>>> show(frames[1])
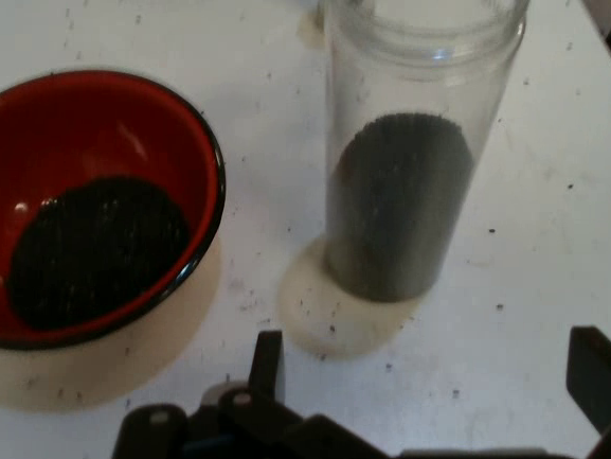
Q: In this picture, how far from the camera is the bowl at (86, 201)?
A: 36.7 cm.
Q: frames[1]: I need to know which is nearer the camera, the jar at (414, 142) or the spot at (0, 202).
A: The jar at (414, 142).
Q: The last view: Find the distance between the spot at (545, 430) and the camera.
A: 29.7 cm.
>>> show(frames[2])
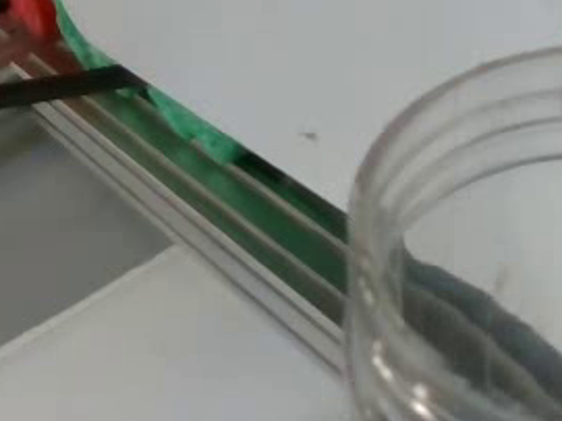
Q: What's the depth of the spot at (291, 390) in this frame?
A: 78.7 cm.
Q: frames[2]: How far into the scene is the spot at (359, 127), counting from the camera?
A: 52.6 cm.
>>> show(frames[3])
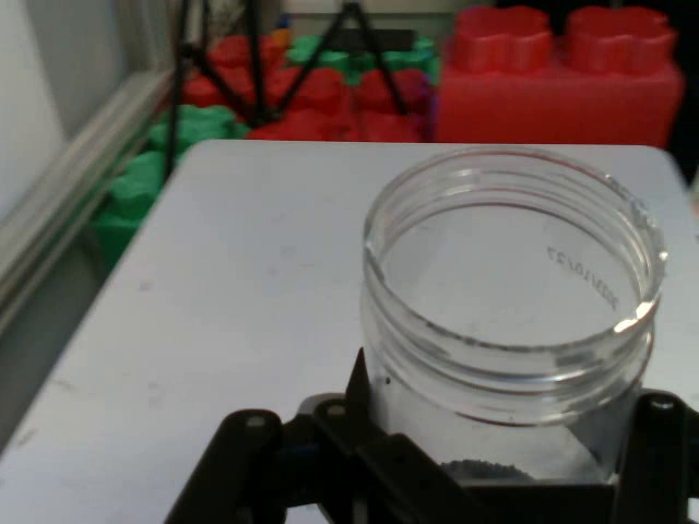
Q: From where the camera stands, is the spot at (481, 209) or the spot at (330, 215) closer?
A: The spot at (481, 209).
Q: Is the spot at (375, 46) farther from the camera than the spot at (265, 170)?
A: Yep.
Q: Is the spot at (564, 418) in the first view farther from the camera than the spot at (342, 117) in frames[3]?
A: Nope.
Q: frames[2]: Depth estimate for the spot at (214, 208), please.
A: 85.0 cm.
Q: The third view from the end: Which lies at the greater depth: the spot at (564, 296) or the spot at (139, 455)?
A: The spot at (564, 296).
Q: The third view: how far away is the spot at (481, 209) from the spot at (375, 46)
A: 83.1 cm.
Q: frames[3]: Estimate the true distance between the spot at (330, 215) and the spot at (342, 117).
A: 38.3 cm.
